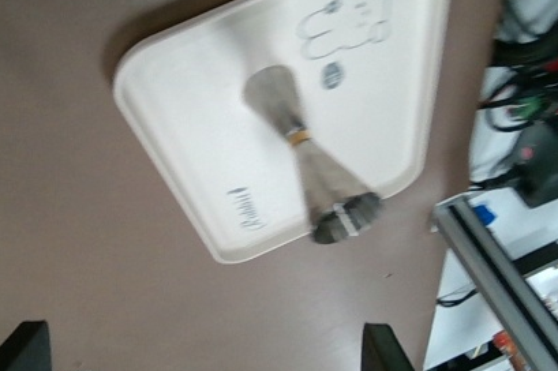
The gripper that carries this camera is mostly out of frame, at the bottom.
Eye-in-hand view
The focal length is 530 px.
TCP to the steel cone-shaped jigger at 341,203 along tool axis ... 129 millimetres.
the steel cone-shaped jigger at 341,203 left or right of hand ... Right.
